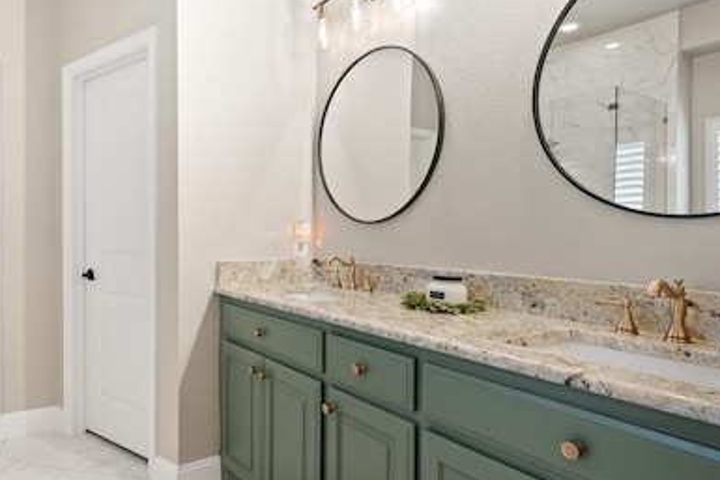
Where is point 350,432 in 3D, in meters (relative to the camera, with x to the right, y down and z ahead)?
(-0.04, 0.60, 1.67)

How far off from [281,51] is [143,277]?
1.36 m

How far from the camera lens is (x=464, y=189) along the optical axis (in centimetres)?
211

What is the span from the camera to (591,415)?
111 centimetres

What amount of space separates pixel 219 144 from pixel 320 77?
0.69m

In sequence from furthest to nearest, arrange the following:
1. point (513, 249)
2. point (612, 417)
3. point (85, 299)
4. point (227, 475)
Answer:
point (85, 299), point (227, 475), point (513, 249), point (612, 417)

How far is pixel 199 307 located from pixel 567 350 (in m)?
1.50

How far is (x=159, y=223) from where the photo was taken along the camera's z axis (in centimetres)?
236

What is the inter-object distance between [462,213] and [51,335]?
8.11 feet

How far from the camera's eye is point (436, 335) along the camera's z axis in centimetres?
142

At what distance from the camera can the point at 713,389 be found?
1.05 m

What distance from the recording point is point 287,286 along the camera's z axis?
253 cm

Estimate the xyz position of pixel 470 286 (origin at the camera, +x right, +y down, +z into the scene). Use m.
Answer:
(0.38, 0.17, 2.06)

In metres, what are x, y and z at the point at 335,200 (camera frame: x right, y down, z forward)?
(-0.14, -0.19, 2.64)

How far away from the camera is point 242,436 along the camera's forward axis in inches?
87.5

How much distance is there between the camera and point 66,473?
95.5 inches

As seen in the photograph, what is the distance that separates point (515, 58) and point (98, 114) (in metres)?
2.18

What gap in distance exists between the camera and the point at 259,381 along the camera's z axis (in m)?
2.10

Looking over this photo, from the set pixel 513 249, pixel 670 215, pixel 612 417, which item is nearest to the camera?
pixel 612 417

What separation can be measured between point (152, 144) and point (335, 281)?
109cm

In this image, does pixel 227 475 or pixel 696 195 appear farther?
pixel 227 475

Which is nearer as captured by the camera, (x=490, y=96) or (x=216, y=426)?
(x=490, y=96)

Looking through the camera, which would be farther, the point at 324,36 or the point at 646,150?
the point at 324,36
